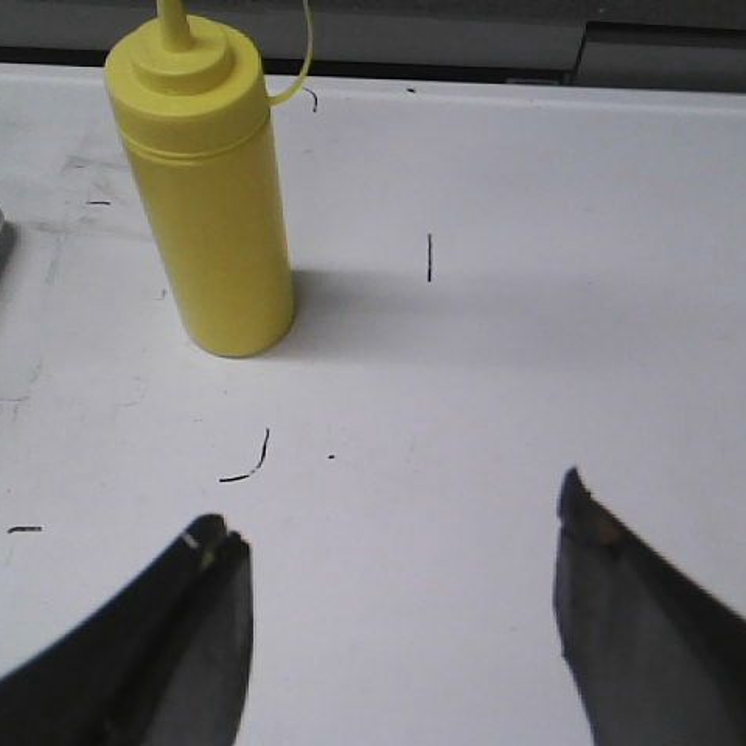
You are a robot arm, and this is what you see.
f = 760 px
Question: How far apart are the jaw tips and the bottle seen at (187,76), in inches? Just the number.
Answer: 8.9

